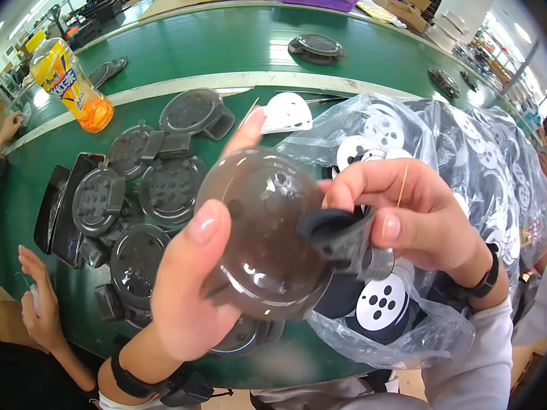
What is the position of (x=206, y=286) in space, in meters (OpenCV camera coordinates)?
(-0.027, 0.033, 0.077)

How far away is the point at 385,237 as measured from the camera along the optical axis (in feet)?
0.257

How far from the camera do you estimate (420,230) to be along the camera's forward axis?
0.269 ft

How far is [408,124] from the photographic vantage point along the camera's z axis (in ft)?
0.813

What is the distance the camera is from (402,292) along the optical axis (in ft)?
0.591

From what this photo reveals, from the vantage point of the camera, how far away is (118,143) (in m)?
0.235

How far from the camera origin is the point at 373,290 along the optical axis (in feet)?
0.584

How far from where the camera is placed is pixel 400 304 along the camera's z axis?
0.179 metres

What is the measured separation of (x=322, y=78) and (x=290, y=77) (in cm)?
5.4

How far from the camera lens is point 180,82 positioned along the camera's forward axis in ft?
0.913

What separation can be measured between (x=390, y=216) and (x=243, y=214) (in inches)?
2.55

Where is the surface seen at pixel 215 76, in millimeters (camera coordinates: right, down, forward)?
(-91, -208, 284)

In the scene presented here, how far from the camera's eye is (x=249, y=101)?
270 mm

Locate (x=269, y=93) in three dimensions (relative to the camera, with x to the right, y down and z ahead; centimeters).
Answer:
(-0.4, -16.1, 27.5)

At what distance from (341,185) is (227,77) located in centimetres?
28.4
